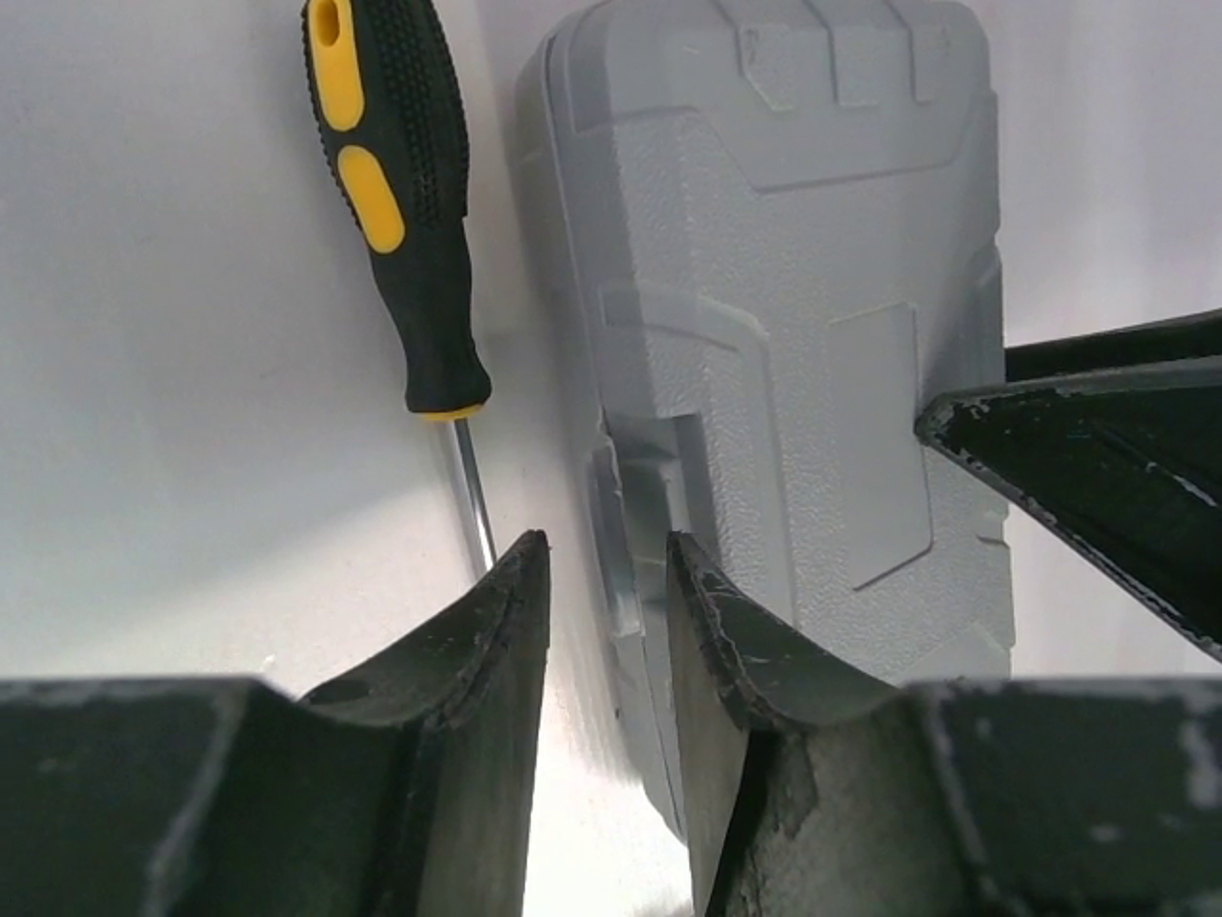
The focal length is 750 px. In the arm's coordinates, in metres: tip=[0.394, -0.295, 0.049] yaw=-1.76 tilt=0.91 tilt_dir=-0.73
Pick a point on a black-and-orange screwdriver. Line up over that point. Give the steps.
Black-and-orange screwdriver: at (384, 85)
Going straight down, the gripper lands at: (527, 522)
Gap right in the picture ≈ -0.039 m
Gap up in the picture ≈ 0.084 m
Picture right, in the arm's axes = (cos(yaw), sin(yaw)) = (cos(-1.76), sin(-1.76)) = (-0.188, -0.982)
Picture up, in the arm's axes = (-sin(yaw), cos(yaw)) = (0.982, -0.188)
Move = gap right * picture right + gap up * picture up = -0.039 * (-0.188, -0.982) + 0.084 * (0.982, -0.188) = (0.090, 0.023) m
New position = tip + move = (0.394, -0.295) + (0.090, 0.023) = (0.484, -0.272) m
Length of the move = sqrt(0.090^2 + 0.023^2) = 0.093 m
Lined up to begin with (within 0.02 m)? 0.093 >= 0.02, so no
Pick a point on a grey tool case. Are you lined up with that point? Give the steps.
Grey tool case: at (757, 186)
Going straight down, the gripper lands at: (527, 522)
Gap right in the picture ≈ 0.029 m
Gap up in the picture ≈ 0.072 m
Picture right, in the arm's axes = (cos(yaw), sin(yaw)) = (cos(-1.76), sin(-1.76)) = (-0.188, -0.982)
Picture up, in the arm's axes = (-sin(yaw), cos(yaw)) = (0.982, -0.188)
Move = gap right * picture right + gap up * picture up = 0.029 * (-0.188, -0.982) + 0.072 * (0.982, -0.188) = (0.065, -0.042) m
New position = tip + move = (0.394, -0.295) + (0.065, -0.042) = (0.459, -0.337) m
Length of the move = sqrt(0.065^2 + (-0.042)^2) = 0.077 m
Lined up (within 0.02 m)? 0.077 >= 0.02, so no
